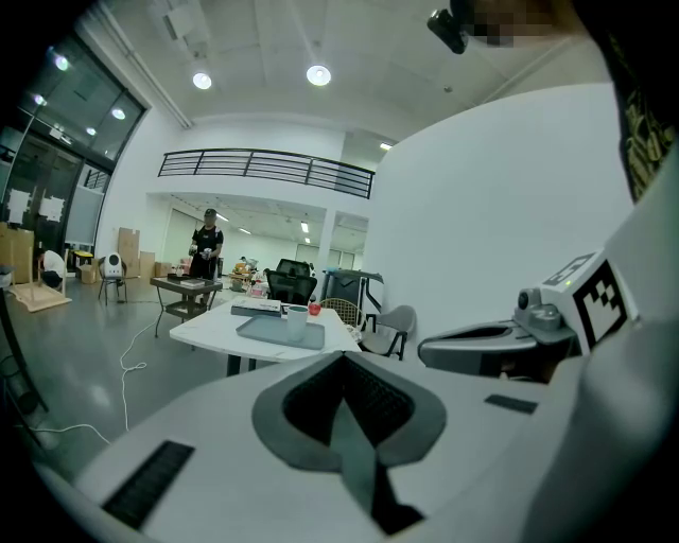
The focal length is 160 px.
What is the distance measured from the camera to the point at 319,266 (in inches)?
131.77

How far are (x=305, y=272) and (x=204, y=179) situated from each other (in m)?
3.934

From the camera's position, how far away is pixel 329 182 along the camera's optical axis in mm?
3442

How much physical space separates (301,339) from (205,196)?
4.728 m

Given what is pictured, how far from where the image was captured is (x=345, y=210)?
3342mm

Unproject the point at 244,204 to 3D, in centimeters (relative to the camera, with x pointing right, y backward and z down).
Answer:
(-252.4, -368.4, -183.0)

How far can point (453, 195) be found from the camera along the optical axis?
1.171 m

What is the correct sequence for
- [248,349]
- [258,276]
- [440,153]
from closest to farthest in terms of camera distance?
[248,349] → [440,153] → [258,276]

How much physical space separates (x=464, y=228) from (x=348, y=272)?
120.7cm

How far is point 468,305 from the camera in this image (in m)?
0.940

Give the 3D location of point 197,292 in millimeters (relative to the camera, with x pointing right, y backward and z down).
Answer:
(-1356, -1232, 181)

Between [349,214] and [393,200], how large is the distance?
121.5 centimetres

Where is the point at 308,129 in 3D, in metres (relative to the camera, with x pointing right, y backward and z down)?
(-0.851, -3.390, -3.825)

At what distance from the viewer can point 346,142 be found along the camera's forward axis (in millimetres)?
3883

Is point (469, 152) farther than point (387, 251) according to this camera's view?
No

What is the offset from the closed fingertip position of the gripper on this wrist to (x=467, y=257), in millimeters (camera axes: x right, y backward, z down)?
(934, -898, -173)

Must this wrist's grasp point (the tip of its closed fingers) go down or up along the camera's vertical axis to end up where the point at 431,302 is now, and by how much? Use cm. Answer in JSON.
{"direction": "down", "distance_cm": 21.0}

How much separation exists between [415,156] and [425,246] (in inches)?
55.12

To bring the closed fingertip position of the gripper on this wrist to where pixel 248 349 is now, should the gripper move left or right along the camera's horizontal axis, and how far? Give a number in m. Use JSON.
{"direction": "left", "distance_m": 0.295}

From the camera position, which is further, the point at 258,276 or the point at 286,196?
the point at 258,276

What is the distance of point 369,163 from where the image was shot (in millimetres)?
4075

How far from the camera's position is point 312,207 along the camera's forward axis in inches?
133.80

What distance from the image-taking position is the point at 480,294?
865mm

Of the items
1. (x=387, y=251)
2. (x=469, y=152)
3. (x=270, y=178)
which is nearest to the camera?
(x=469, y=152)

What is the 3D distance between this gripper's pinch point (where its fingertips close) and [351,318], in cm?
172.0

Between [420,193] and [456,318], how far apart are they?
144.3cm
